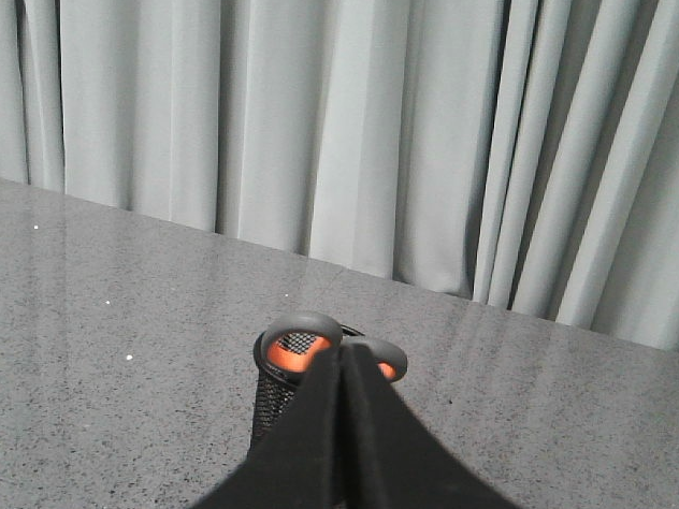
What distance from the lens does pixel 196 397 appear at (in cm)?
44.5

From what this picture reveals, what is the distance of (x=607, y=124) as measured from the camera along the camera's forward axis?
2.165 ft

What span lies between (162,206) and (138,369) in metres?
0.428

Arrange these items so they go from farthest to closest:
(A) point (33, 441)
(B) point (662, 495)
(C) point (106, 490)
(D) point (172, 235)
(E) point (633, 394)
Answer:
(D) point (172, 235)
(E) point (633, 394)
(B) point (662, 495)
(A) point (33, 441)
(C) point (106, 490)

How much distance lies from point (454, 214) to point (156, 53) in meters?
0.496

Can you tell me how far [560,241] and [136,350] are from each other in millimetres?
539

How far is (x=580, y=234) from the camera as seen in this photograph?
2.318ft

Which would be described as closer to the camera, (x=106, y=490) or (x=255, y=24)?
(x=106, y=490)

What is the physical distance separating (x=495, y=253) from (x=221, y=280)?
367 mm

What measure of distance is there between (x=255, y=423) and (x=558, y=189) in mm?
522

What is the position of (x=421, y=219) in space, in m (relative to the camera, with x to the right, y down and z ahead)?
(0.120, -0.051, 0.762)

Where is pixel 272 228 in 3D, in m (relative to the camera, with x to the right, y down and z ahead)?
(-0.101, -0.040, 0.789)

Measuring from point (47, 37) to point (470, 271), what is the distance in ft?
2.350

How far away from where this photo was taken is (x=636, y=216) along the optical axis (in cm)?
68.4

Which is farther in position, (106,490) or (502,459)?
(502,459)

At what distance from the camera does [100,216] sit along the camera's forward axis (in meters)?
0.810

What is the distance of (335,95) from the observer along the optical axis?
2.318 feet

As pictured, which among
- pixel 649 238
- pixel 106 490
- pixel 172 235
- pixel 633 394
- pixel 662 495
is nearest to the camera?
pixel 106 490

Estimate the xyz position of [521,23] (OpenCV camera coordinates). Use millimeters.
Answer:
(215, -273, 618)

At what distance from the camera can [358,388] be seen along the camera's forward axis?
0.093 metres

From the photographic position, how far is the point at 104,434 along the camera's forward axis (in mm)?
392

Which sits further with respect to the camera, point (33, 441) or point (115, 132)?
point (115, 132)

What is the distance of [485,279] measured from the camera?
2.388 ft
